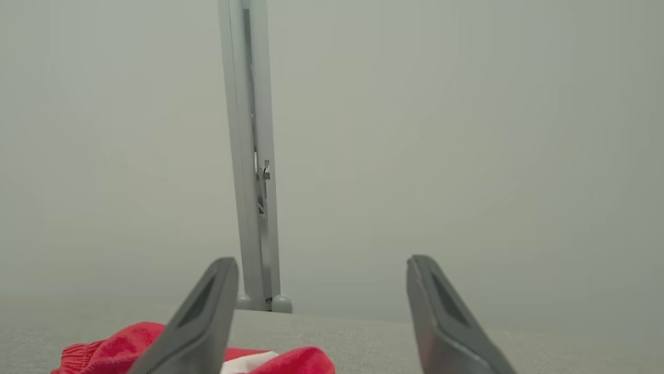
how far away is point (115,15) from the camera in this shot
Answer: 697mm
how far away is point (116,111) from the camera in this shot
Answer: 741mm
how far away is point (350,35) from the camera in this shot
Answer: 652mm
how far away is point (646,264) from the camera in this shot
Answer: 657mm
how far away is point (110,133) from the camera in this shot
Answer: 756mm
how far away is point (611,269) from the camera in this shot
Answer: 669mm
